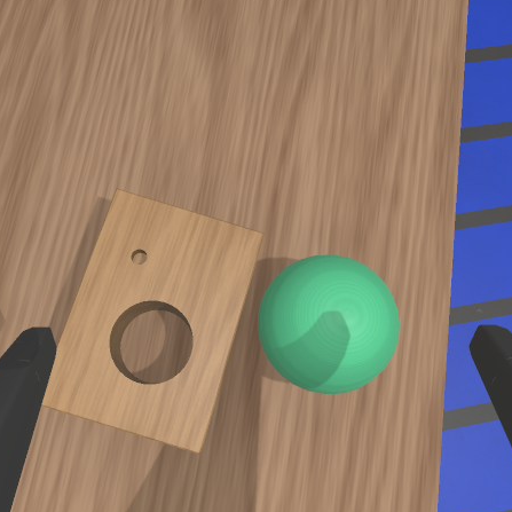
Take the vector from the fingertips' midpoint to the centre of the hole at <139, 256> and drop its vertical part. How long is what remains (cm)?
4.3 centimeters.
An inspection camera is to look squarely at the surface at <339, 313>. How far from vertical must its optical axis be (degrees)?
8°.
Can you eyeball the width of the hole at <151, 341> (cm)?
2.5 centimeters.
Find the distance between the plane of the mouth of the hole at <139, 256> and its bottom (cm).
0.4 centimeters.
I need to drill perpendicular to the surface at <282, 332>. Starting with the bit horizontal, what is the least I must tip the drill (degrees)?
38°.
